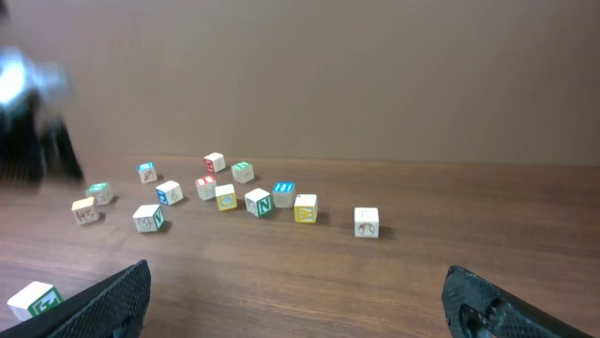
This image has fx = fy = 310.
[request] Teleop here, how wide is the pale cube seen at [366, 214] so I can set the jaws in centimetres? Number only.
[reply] 3.0
